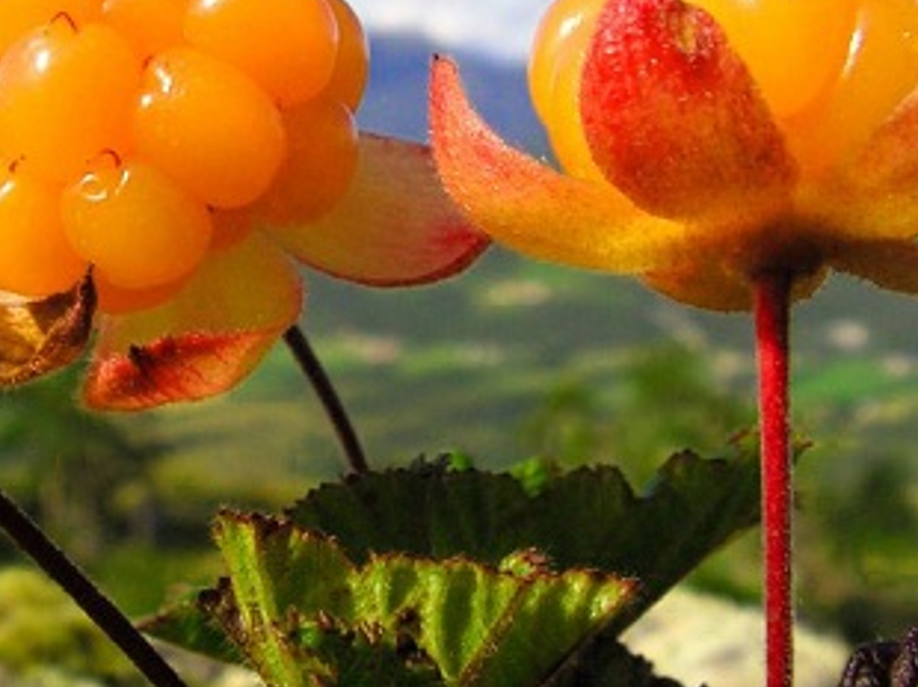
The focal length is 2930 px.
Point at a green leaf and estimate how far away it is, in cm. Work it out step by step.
Position in the image: (513, 531)
Endpoints: (146, 626), (756, 501)
Size in the image = √((756 − 146)² + (626 − 501)²) = 623 px
True size ≈ 2.9 cm
Distance = focal length × true size / size in the image = 2930 × 2.9 / 623 = 13.6 cm
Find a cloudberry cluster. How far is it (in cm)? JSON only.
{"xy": [134, 93], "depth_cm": 12.6}
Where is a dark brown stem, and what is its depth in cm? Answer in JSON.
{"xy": [84, 596], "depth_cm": 12.2}
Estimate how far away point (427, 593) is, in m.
0.121
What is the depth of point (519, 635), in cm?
12.3
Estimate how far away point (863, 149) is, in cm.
11.6
